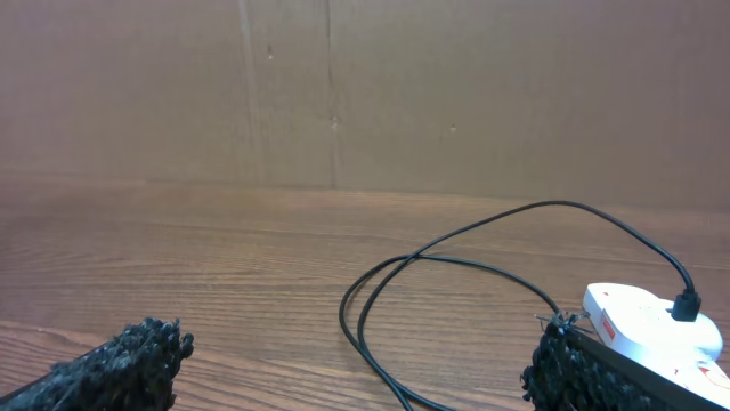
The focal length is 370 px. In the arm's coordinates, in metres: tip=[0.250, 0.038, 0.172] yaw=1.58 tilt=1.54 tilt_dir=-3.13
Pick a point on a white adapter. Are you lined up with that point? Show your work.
White adapter: pixel (673, 346)
Where the gripper would land if it went straight down: below the picture
Error right in the picture ≈ 0.214 m
Error up in the picture ≈ 0.118 m
Picture right, in the arm's axes = (cos(yaw), sin(yaw)) = (cos(1.58), sin(1.58)) = (-0.009, 1.000)
Picture up, in the arm's axes = (-sin(yaw), cos(yaw)) = (-1.000, -0.009)
Move = error right × picture right + error up × picture up = 0.214 × (-0.009, 1.000) + 0.118 × (-1.000, -0.009) = (-0.120, 0.213) m
Goal = tip + move = (0.250, 0.038) + (-0.120, 0.213) = (0.130, 0.251) m
Length of the move = √((-0.120)² + 0.213²) = 0.244 m
Lined up (within 0.02 m)? 0.244 ≥ 0.02, so no
